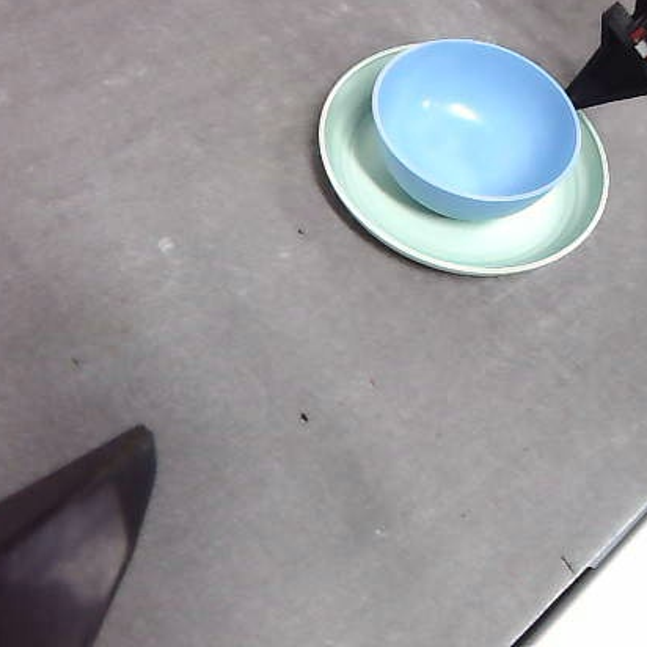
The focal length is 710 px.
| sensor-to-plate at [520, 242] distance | 47.4 cm |
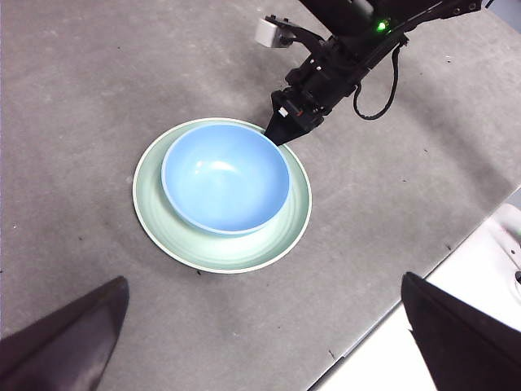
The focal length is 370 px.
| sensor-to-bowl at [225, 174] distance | 44.6 cm |
